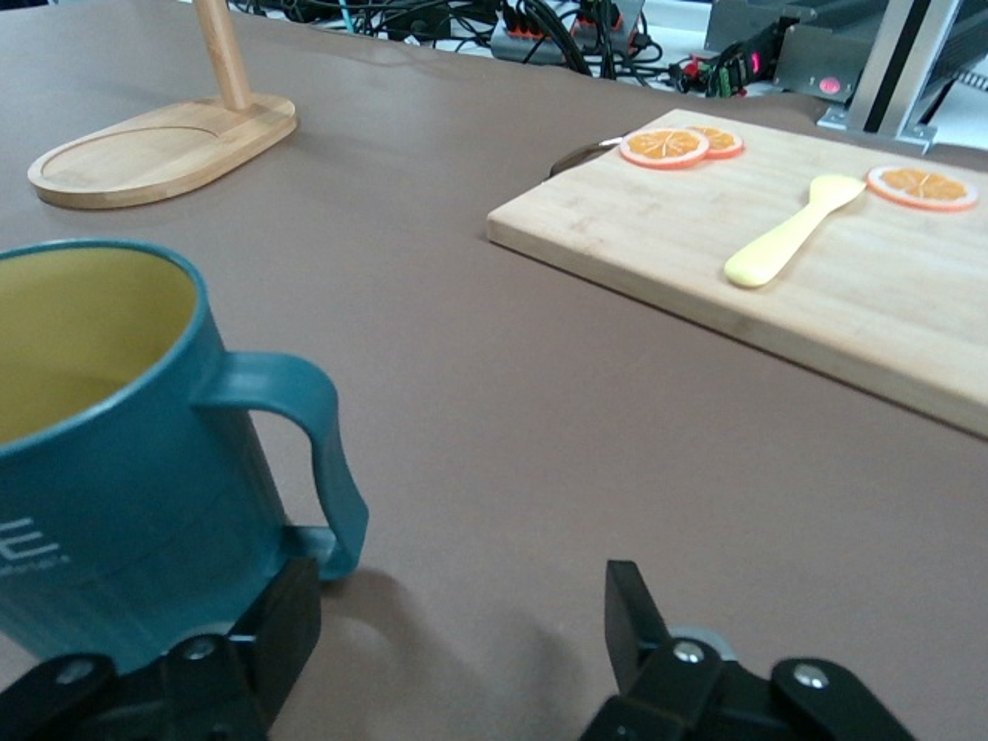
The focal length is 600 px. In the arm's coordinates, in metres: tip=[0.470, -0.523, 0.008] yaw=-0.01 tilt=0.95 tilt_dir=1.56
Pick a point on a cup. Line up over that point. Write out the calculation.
Cup: pixel (110, 448)
Going straight down, the gripper lands at: (464, 632)
Error right in the image ≈ -0.065 m
Error up in the image ≈ -0.005 m (measured parallel to the ground, though from here the point appears above the landing spot)
Image right, in the arm's axes = (cos(yaw), sin(yaw)) = (cos(-0.01), sin(-0.01)) = (1.000, -0.010)
Image up, in the arm's axes = (-sin(yaw), cos(yaw)) = (0.010, 1.000)
Move = error right · image right + error up · image up = -0.065 · (1.000, -0.010) + (-0.005) · (0.010, 1.000) = (-0.065, -0.004) m
Target = tip + move = (0.470, -0.523) + (-0.065, -0.004) = (0.405, -0.527) m
Distance to move = √((-0.065)² + (-0.004)²) = 0.065 m
Lined up before the move (within 0.02 m)? 0.065 ≥ 0.02, so no
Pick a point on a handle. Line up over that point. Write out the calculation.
Handle: pixel (317, 448)
Going straight down, the gripper lands at: (464, 632)
Error right in the image ≈ -0.031 m
Error up in the image ≈ 0.013 m
Image right, in the arm's axes = (cos(yaw), sin(yaw)) = (cos(-0.01), sin(-0.01)) = (1.000, -0.010)
Image up, in the arm's axes = (-sin(yaw), cos(yaw)) = (0.010, 1.000)
Move = error right · image right + error up · image up = -0.031 · (1.000, -0.010) + 0.013 · (0.010, 1.000) = (-0.031, 0.013) m
Target = tip + move = (0.470, -0.523) + (-0.031, 0.013) = (0.439, -0.510) m
Distance to move = √((-0.031)² + 0.013²) = 0.034 m
Lined up before the move (within 0.02 m)? 0.034 ≥ 0.02, so no
